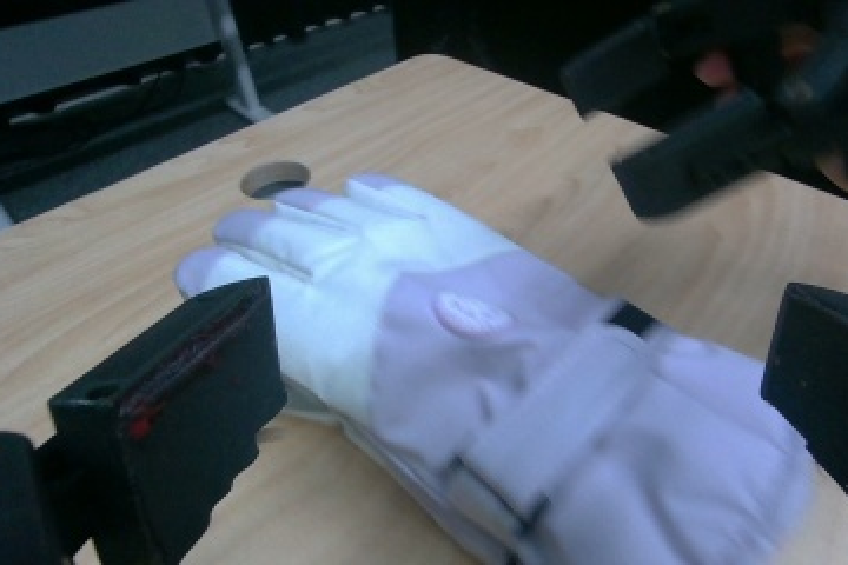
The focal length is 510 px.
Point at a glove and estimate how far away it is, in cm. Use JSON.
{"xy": [571, 429], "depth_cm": 15.4}
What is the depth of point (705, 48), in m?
0.188
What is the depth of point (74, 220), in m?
0.339
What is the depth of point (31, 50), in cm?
113.7
